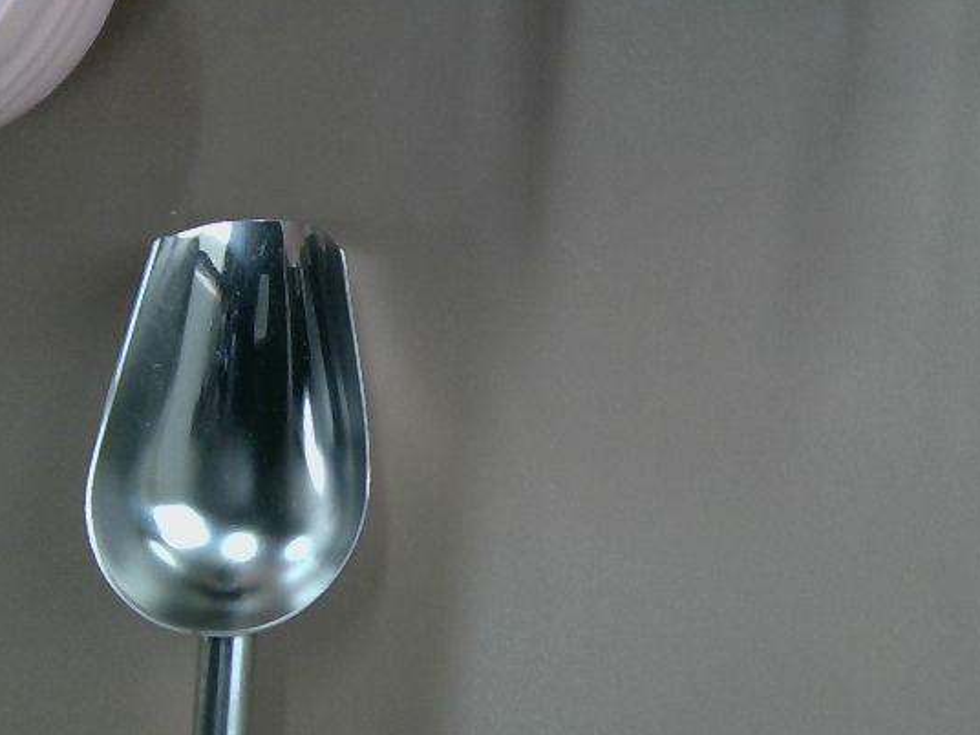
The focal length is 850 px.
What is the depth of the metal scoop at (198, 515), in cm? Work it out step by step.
Actual span ≈ 9.1 cm
Edges: (89, 489), (352, 552)
Span in the image = sqrt((352 - 89)^2 + (552 - 489)^2) = 270 px
Distance from the camera = focal length * actual span / span in the image = 850 * 9.1 / 270 = 28.6 cm
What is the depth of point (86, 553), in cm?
32.3
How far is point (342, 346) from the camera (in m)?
0.303
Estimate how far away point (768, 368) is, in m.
0.310
